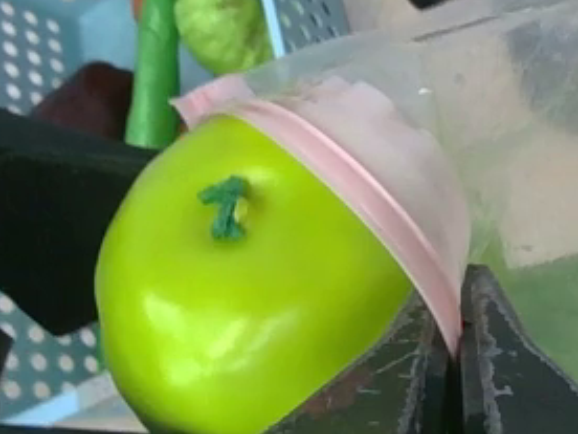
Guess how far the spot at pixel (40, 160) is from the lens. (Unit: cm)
20.9
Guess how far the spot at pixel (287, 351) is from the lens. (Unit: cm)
15.0
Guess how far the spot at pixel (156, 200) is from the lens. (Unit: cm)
16.7
